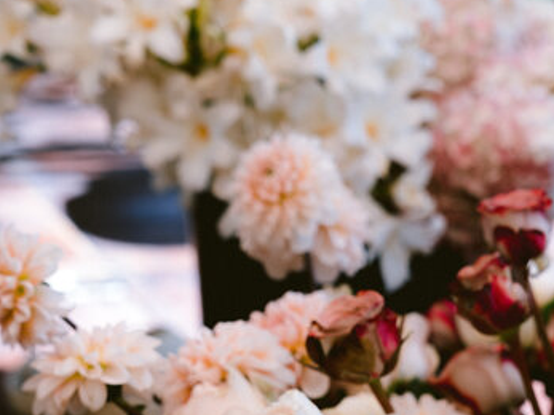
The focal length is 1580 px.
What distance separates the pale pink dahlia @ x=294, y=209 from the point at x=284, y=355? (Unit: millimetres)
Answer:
150
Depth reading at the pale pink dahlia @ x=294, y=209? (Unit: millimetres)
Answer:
925
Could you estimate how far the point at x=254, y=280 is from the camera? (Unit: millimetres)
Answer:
1125
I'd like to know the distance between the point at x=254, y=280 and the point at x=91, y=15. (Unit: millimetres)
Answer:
213
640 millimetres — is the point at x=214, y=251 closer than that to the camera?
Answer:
No
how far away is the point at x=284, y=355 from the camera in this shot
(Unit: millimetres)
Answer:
805
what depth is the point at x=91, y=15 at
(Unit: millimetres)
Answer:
1056
